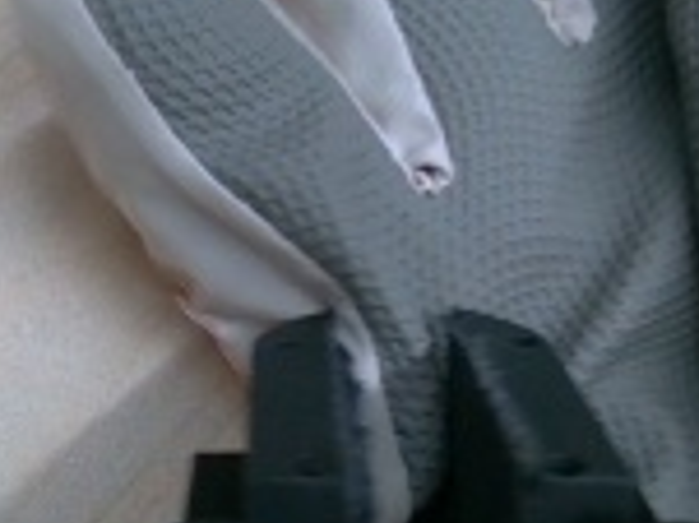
<question>How distant is the grey palm fabric at column 530, row 80 from the spot at column 673, row 372?
[1] 3.7 cm
[2] 1.8 cm
[3] 7.7 cm
[4] 0.9 cm</question>
<answer>[1]</answer>
<question>What's the distance to the grey palm fabric at column 530, row 80 from the camera position?
[1] 7.0 cm
[2] 35.1 cm
[3] 12.0 cm
[4] 20.5 cm</question>
<answer>[3]</answer>
<question>In this picture, how far from the camera is the spot at column 469, row 330?
[1] 5.5 cm
[2] 9.5 cm
[3] 3.2 cm</question>
<answer>[2]</answer>
<question>Work out how far the spot at column 673, row 372 is from the camera's viewpoint.
[1] 6.9 cm
[2] 11.4 cm
[3] 4.2 cm</question>
<answer>[2]</answer>
<question>How far does the spot at column 428, row 20 sit from the spot at column 469, row 330?
[1] 2.3 cm
[2] 6.4 cm
[3] 10.7 cm
[4] 3.9 cm</question>
<answer>[4]</answer>
<question>Is the camera more than 7 cm away from the spot at column 122, row 238?
[1] No
[2] Yes</question>
<answer>[2]</answer>
<question>What's farther from the viewpoint: the spot at column 2, row 76 or the spot at column 358, row 16?
[1] the spot at column 2, row 76
[2] the spot at column 358, row 16</question>
<answer>[1]</answer>
<question>What's the camera depth reading for the spot at column 428, row 20?
[1] 11.4 cm
[2] 30.2 cm
[3] 7.0 cm
[4] 18.6 cm</question>
<answer>[1]</answer>
